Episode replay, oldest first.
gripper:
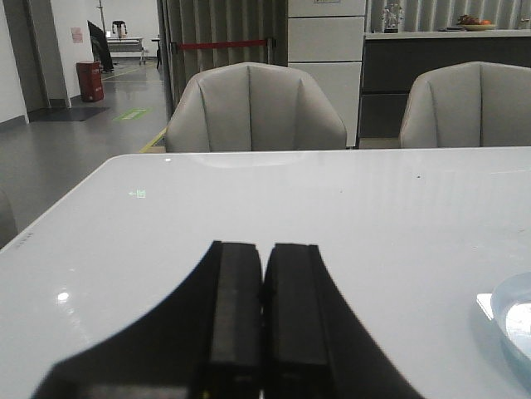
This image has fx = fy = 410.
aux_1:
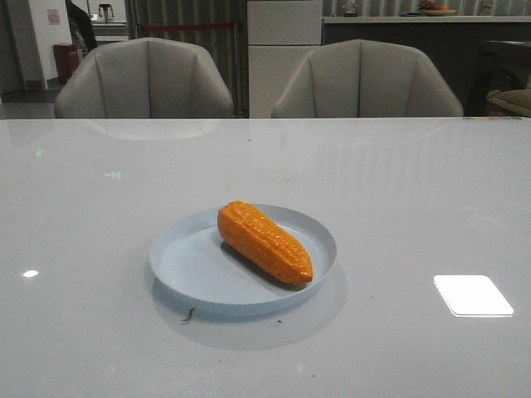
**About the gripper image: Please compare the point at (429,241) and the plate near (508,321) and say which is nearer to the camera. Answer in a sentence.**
Looking at the point at (429,241) and the plate near (508,321), the camera sits closer to the plate near (508,321).

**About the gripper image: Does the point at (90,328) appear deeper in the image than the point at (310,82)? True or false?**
False.

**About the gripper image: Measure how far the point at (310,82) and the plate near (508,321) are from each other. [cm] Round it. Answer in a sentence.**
Going straight from the point at (310,82) to the plate near (508,321) covers 89cm.

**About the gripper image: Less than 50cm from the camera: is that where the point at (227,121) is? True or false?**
False.

